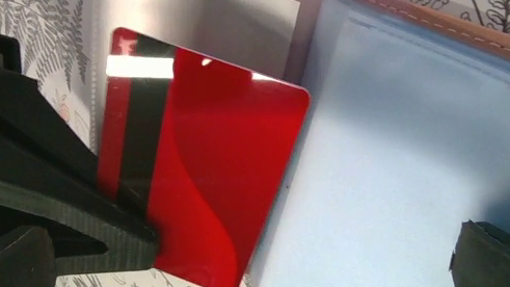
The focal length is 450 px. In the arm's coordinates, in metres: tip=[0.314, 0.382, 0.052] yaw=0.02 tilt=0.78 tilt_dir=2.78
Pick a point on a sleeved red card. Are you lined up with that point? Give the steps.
Sleeved red card: at (203, 119)
Spot straight below the gripper: (341, 201)
Error right in the picture ≈ -0.031 m
Error up in the picture ≈ 0.021 m
Picture right, in the arm's axes = (cos(yaw), sin(yaw)) = (cos(0.02), sin(0.02)) = (1.000, 0.020)
Picture up, in the arm's axes = (-sin(yaw), cos(yaw)) = (-0.020, 1.000)
Move = error right × picture right + error up × picture up = -0.031 × (1.000, 0.020) + 0.021 × (-0.020, 1.000) = (-0.031, 0.020) m
Goal = tip + move = (0.314, 0.382) + (-0.031, 0.020) = (0.283, 0.402) m
Length of the move = √((-0.031)² + 0.020²) = 0.037 m
Lined up (within 0.02 m)? 0.037 ≥ 0.02, so no
